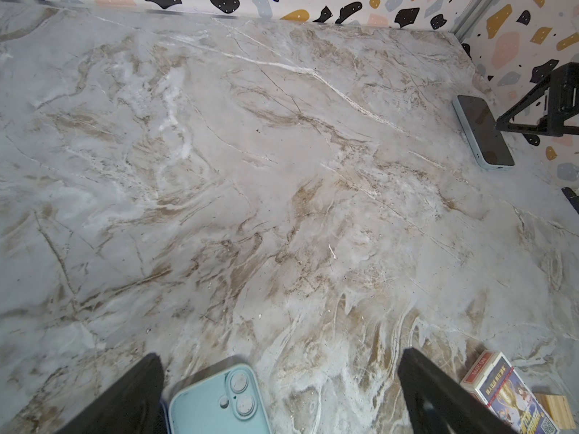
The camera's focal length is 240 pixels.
How far does the pale blue phone case at (464, 124) lie from the point of view of this shot in millimetres?
Answer:
approx. 461 mm
Okay, point (46, 295) versus point (200, 28): which one's closer to the camera?
Answer:
point (46, 295)
When you look at this photo, can you tell me which of the two, point (138, 31) or point (460, 376), is positioned farther away from the camera that took it?
Answer:
point (138, 31)
Where along the depth axis is point (506, 213), counting from the camera in millimetres?
Answer:
approx. 405 mm
How much more depth does point (384, 202) have than point (102, 305) in millimetres?
Answer:
approx. 135 mm
how far point (506, 213) from the pale blue phone case at (464, 124)
Use millimetres.
Answer:
approx. 164 mm
